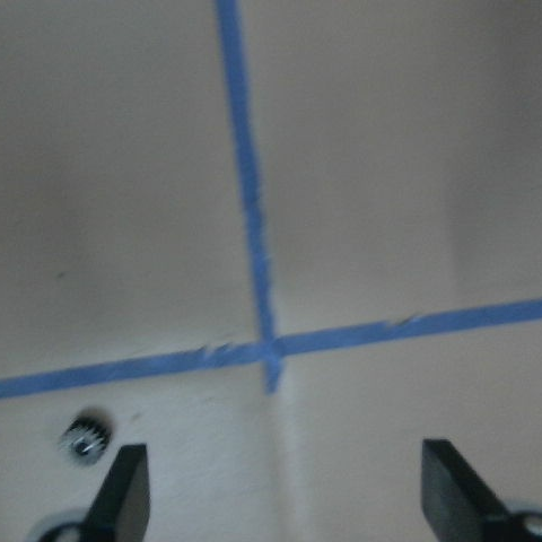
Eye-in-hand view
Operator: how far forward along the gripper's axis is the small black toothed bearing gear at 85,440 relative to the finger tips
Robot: ~0.099 m
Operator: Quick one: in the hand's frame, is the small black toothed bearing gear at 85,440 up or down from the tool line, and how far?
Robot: down 0.038 m
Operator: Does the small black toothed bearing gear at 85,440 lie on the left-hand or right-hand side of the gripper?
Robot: left
